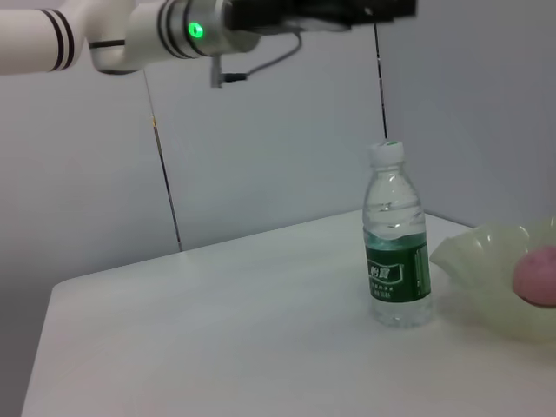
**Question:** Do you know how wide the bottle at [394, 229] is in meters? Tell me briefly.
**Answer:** The bottle at [394, 229] is roughly 0.055 meters across.

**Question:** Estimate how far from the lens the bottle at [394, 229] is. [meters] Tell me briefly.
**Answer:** The bottle at [394, 229] sits 0.478 meters from the camera.

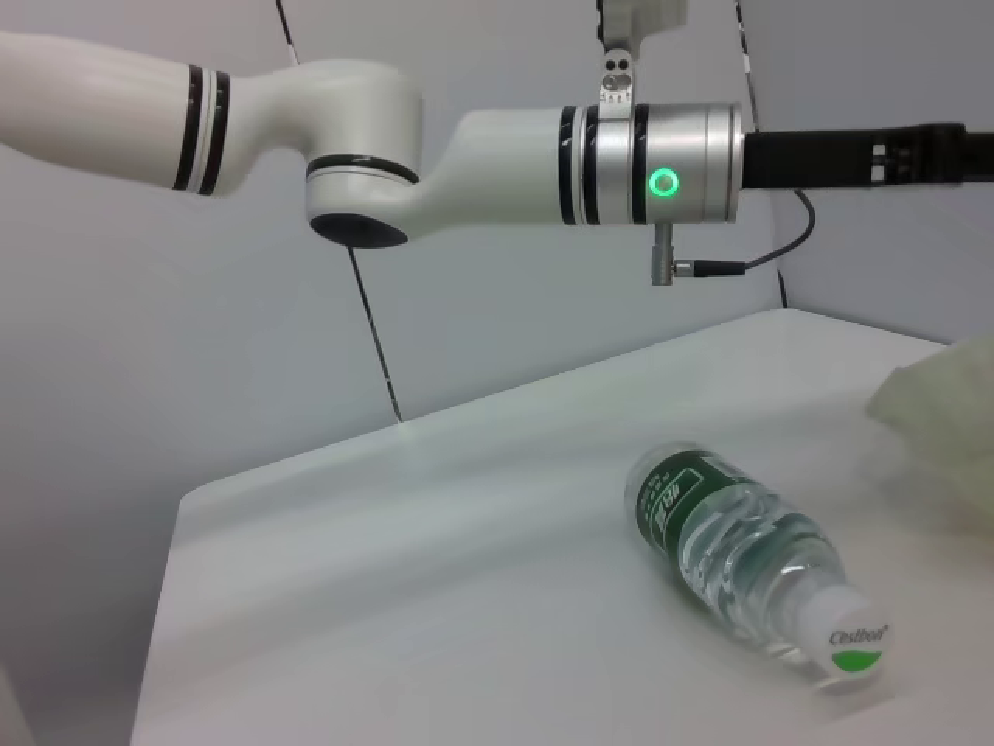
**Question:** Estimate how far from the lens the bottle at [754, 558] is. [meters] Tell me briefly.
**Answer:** The bottle at [754, 558] sits 0.392 meters from the camera.

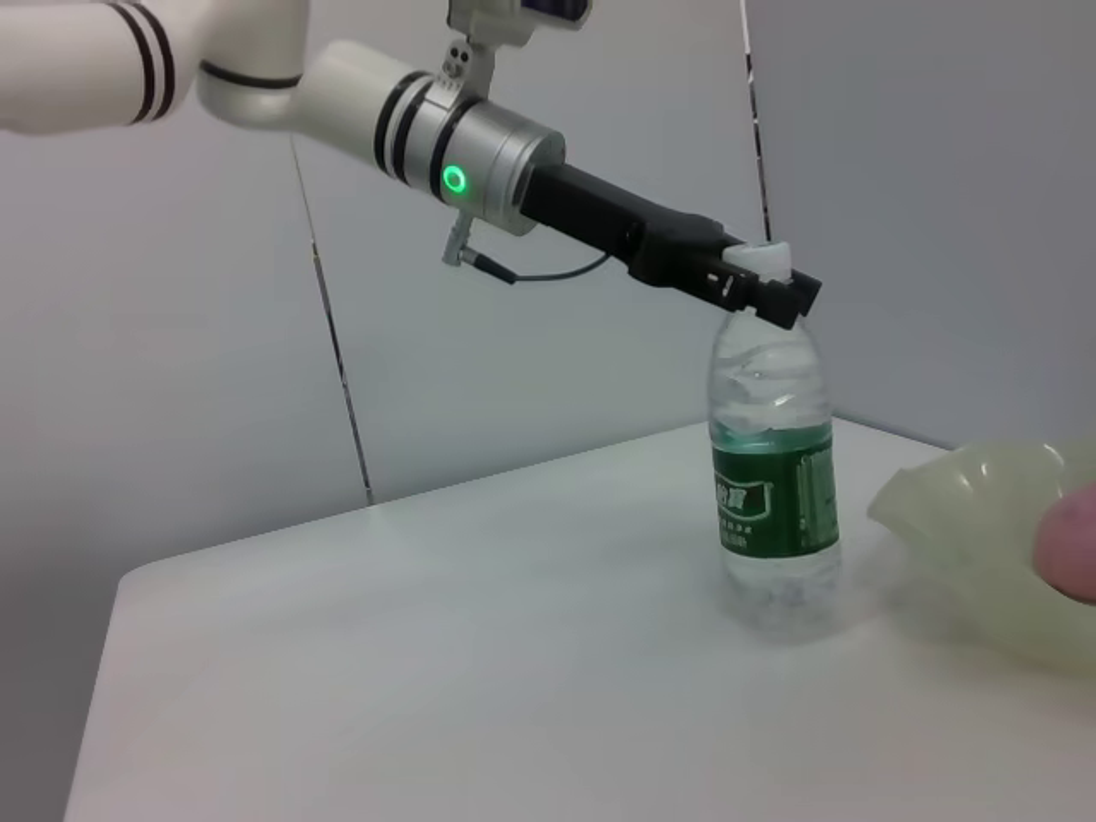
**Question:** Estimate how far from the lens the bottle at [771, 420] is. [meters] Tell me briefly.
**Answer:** The bottle at [771, 420] sits 0.485 meters from the camera.

